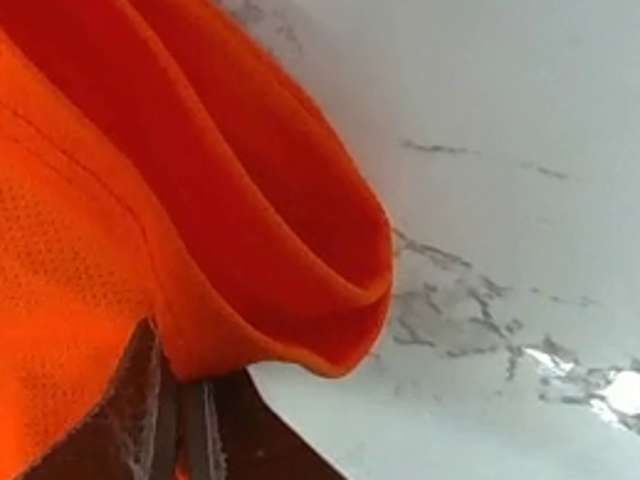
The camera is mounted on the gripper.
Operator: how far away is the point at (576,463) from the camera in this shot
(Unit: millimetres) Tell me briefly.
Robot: Maybe 147 mm.
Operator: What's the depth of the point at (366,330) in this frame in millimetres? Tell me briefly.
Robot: It's 139 mm away.
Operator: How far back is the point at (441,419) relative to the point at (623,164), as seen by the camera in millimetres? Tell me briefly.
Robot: My estimate is 22 mm.
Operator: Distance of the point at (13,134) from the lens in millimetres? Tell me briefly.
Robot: Close to 137 mm.
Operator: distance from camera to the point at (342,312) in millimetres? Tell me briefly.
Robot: Approximately 137 mm.
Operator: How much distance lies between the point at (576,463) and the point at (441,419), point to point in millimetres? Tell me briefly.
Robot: My estimate is 20 mm.
